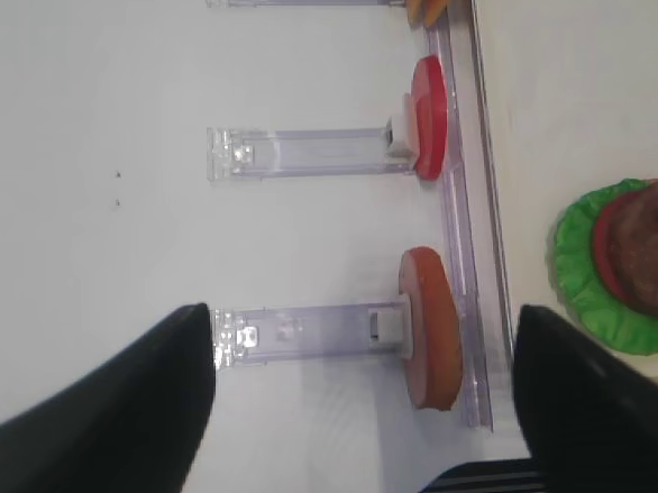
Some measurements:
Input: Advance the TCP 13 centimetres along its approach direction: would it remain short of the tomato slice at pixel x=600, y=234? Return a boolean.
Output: true
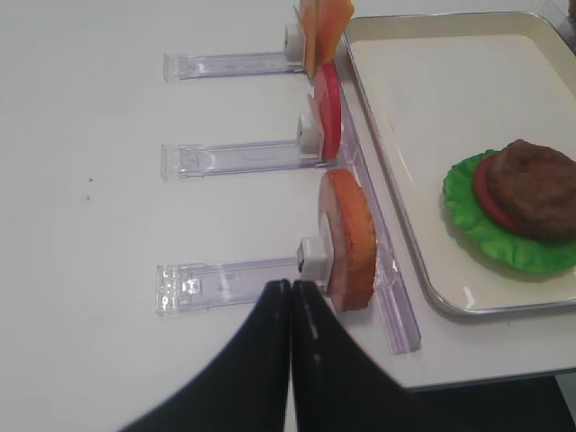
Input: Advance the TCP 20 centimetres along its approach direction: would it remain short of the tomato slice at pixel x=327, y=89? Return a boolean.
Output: true
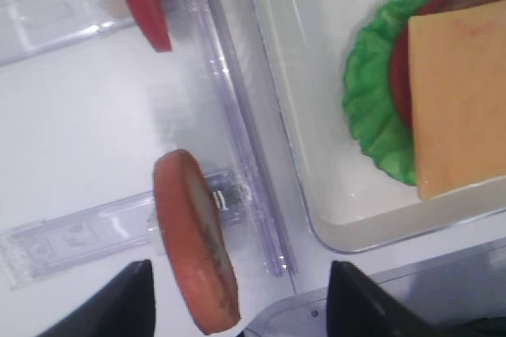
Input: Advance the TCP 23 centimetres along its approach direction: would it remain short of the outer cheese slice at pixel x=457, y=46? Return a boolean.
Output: false
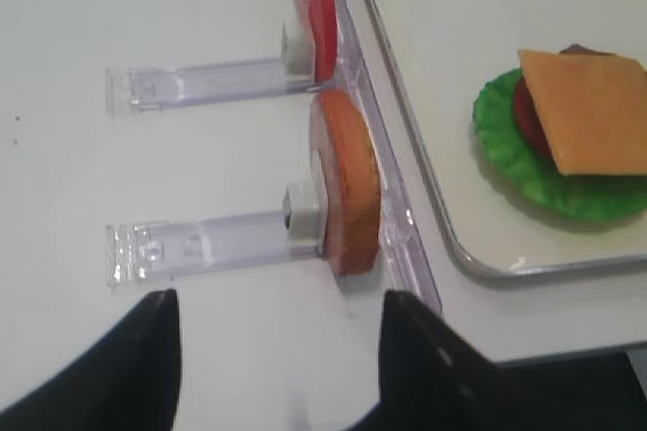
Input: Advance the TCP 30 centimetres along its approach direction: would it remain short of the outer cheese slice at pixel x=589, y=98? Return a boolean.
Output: false
